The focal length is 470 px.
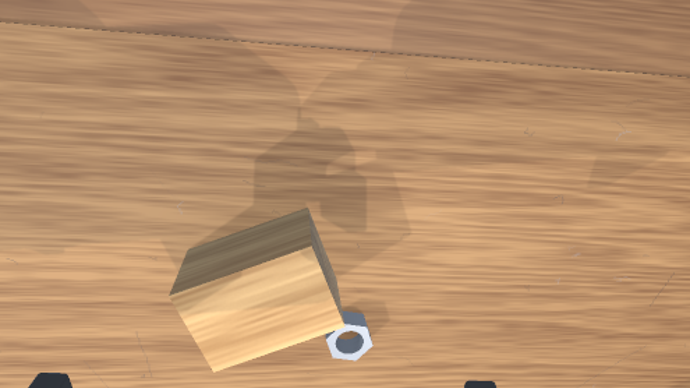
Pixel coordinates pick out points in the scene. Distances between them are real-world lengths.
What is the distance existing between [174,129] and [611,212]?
161 mm

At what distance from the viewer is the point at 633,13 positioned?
0.153 metres

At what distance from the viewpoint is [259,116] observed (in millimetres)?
150

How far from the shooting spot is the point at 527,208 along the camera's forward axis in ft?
0.569

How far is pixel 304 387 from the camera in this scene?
193 mm

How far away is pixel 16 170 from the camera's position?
14.7 cm

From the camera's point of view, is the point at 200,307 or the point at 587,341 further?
the point at 587,341

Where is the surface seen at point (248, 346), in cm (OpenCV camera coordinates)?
(-3.1, 4.8, 14.7)

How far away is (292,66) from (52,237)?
9.9 cm

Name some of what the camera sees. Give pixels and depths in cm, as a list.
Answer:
- nut (353, 344): 18.3 cm
- block (258, 291): 14.0 cm

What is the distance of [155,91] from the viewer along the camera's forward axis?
0.470ft

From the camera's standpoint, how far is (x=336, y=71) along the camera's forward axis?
14.7cm

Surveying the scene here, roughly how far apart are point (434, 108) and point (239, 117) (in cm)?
6.4

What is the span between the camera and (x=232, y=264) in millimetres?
143

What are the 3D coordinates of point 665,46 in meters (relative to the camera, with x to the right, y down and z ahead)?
(0.108, -0.049, 0.158)

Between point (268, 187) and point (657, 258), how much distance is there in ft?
0.518
